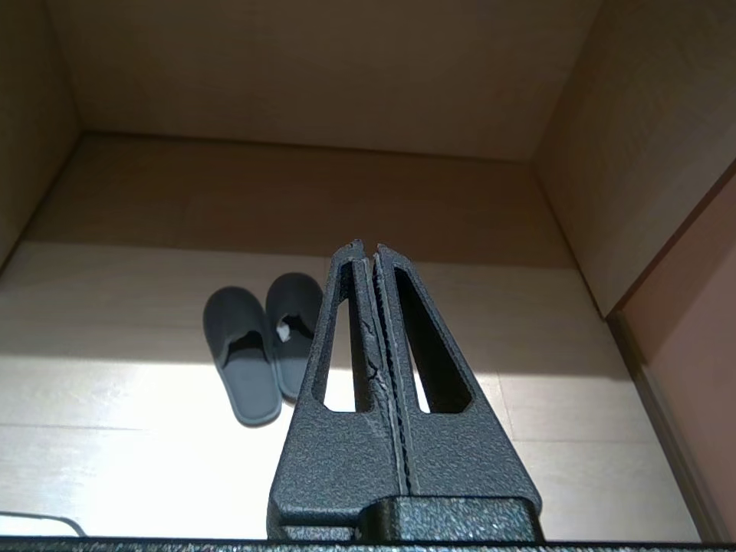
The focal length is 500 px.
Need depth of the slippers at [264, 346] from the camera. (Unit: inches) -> 33 in
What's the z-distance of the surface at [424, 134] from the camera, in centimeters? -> 127 cm
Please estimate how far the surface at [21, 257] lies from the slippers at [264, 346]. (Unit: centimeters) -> 54 cm
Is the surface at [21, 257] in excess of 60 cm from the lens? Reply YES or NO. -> YES
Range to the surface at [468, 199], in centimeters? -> 122 cm
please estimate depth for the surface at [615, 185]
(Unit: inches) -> 40 in
